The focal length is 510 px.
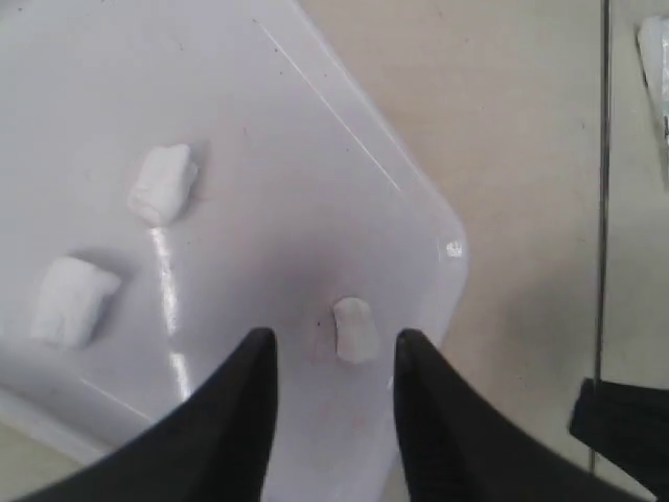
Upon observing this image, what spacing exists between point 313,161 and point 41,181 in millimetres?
115

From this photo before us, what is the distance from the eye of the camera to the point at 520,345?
36.1cm

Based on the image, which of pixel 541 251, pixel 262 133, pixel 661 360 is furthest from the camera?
pixel 661 360

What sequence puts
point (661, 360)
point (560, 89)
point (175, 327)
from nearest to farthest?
point (175, 327) < point (560, 89) < point (661, 360)

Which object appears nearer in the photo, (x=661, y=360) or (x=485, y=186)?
(x=485, y=186)

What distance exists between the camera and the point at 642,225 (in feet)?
1.79

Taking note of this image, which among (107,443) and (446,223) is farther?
(446,223)

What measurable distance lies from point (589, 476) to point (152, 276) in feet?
0.51

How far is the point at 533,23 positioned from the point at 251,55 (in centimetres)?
28.9

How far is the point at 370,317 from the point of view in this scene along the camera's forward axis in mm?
259

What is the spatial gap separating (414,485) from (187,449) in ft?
0.16

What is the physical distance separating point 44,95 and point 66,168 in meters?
0.02

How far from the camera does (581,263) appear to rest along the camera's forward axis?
43.9 cm

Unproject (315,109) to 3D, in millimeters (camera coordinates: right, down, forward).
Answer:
(-8, -56, 246)

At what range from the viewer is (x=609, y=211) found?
49.0cm

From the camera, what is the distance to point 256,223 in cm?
21.8

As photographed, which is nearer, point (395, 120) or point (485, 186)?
point (395, 120)

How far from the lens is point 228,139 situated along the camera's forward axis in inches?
8.39

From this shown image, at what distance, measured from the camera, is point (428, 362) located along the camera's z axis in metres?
0.10

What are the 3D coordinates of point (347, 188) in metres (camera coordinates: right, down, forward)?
(0.007, -0.019, 0.256)

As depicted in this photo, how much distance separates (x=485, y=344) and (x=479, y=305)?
0.03m

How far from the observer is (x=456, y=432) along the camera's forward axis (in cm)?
7.6

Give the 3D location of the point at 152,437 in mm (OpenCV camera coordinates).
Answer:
(-25, 30, 73)
